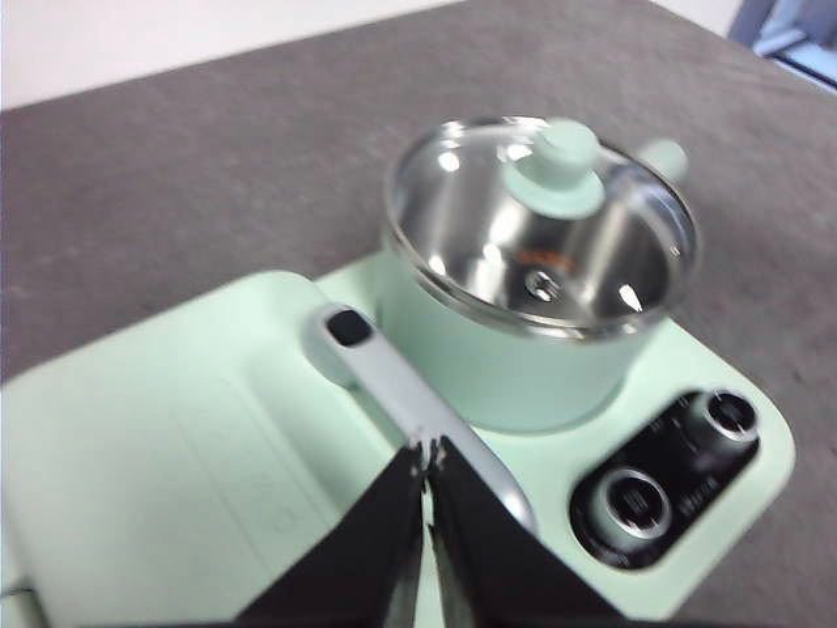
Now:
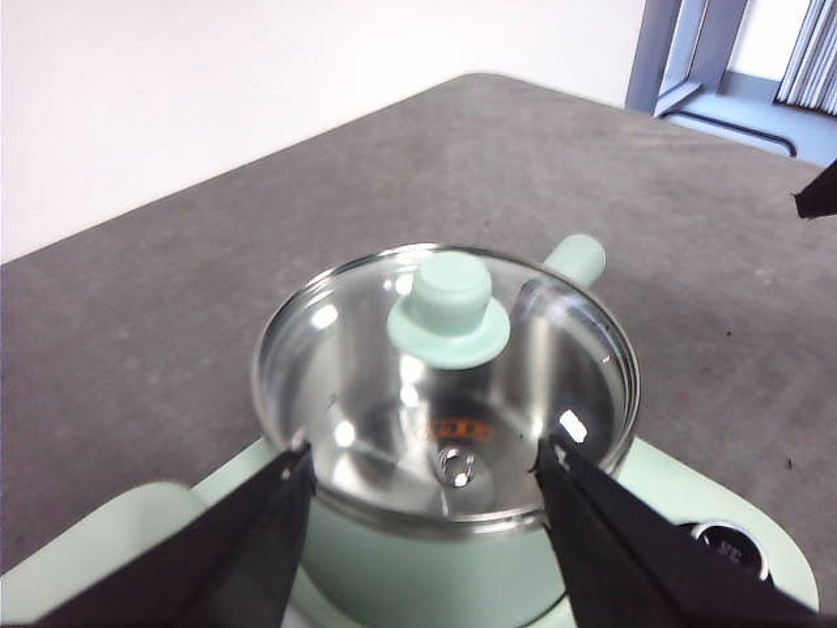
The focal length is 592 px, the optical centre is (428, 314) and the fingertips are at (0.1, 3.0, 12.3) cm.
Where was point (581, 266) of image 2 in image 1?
[667, 166]
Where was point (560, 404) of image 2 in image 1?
[617, 280]
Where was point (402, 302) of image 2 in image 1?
[515, 162]
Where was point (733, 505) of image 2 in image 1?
[743, 386]
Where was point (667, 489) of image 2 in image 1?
[691, 364]
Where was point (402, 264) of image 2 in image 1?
[517, 133]
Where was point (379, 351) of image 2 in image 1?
[480, 209]
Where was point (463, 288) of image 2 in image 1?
[577, 151]
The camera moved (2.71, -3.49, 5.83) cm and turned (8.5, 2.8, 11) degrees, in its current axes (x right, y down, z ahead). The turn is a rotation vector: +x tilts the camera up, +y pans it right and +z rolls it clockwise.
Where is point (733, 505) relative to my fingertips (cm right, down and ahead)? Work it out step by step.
In image 1: (743, 386)
Lens distortion: small
Corrected for the turn = (743, 386) rotated by (-8.5, -2.8, -11) degrees = (729, 414)
Disparity in y = 414 − 505 = -91 px
Pixels from centre = 414 − 314 = 100 px
Depth = (focal length × move down − pixels from centre × move ahead) / disparity = (592 × (-3.49) − 100 × 5.83) / (-91) = (-2066.08 − 583) / (-91) = -2649.08 / (-91) = 29.1 cm
Right of the camera ≈ 14.8 cm
Down from the camera ≈ 9.3 cm
Offset = (right, down, depth) − fingertips = (14.8, 9.3, 29.1) − (0.1, 3.0, 12.3) = (14.7, 6.3, 16.8) cm
If I closed now, would that point be between the fingertips? no
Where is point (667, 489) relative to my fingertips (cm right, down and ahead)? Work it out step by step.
In image 1: (691, 364)
Lens distortion: small
Corrected for the turn = (691, 364) rotated by (-8.5, -2.8, -11) degrees = (674, 403)
Disparity in y = 403 − 489 = -86 px
Pixels from centre = 403 − 314 = 89 px
Depth = (focal length × move down − pixels from centre × move ahead) / disparity = (592 × (-3.49) − 89 × 5.83) / (-86) = (-2066.08 − 518.87) / (-86) = -2584.95 / (-86) = 30.1 cm
Right of the camera = (x − centre x) × depth / focal length = (667 − 428) × 30.1 / 592 = 12.2 cm
Down from the camera = (y − centre y) × depth / focal length = (489 − 314) × 30.1 / 592 = 8.9 cm
Offset = (right, down, depth) − fingertips = (12.2, 8.9, 30.1) − (0.1, 3.0, 12.3) = (12.1, 5.9, 17.8) cm
If I closed now, would that point be between the fingertips? no
